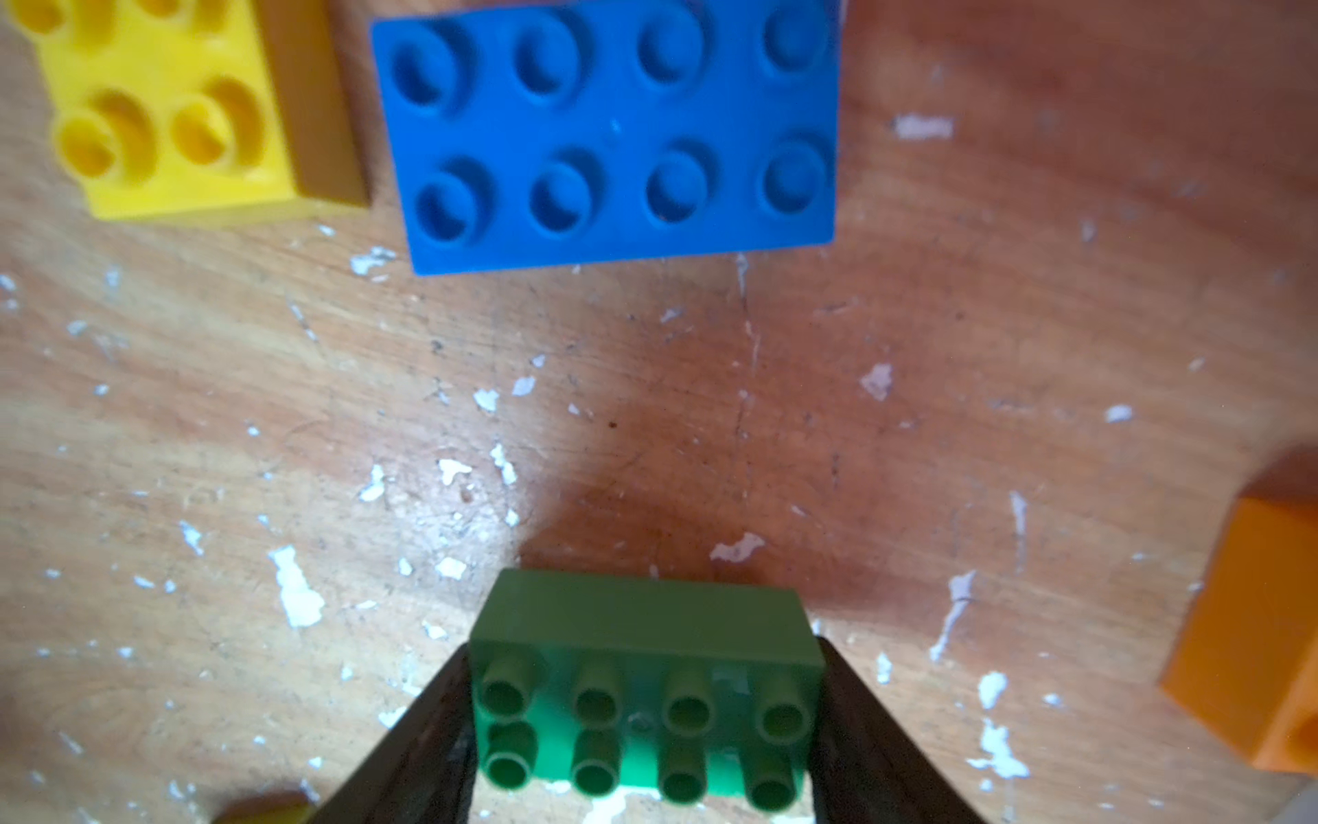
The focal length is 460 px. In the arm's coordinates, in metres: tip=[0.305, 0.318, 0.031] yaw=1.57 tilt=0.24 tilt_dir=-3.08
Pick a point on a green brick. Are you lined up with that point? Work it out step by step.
Green brick: pixel (629, 676)
Going straight down, the gripper lands at: (649, 666)
Error right in the image ~ -0.003 m
Error up in the image ~ 0.010 m (measured in the arm's xy plane; from this camera angle, the point appears below the landing spot)
Image right, in the arm's axes = (cos(yaw), sin(yaw)) = (cos(1.57), sin(1.57)) = (0.001, 1.000)
Image up, in the arm's axes = (-sin(yaw), cos(yaw)) = (-1.000, 0.001)
Move = error right * image right + error up * image up = -0.003 * (0.001, 1.000) + 0.010 * (-1.000, 0.001) = (-0.010, -0.003) m
Target = tip + move = (0.305, 0.318) + (-0.010, -0.003) = (0.295, 0.315) m
Distance to move = sqrt((-0.010)**2 + (-0.003)**2) = 0.010 m
Lined up (within 0.02 m)? 0.010 < 0.02, so yes
